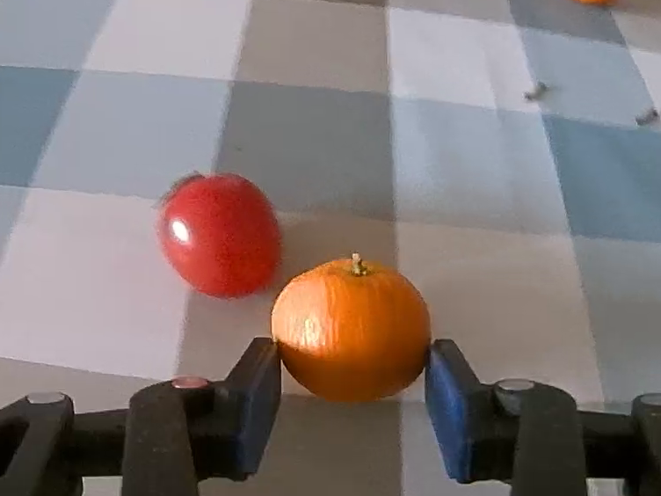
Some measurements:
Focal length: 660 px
The red tomato @ [219, 233] is the target; the vertical direction the large orange @ [351, 324] needs to travel in the image is up.
In this photo, the way the large orange @ [351, 324] must go, left or right, to reach the red tomato @ [219, 233] is left.
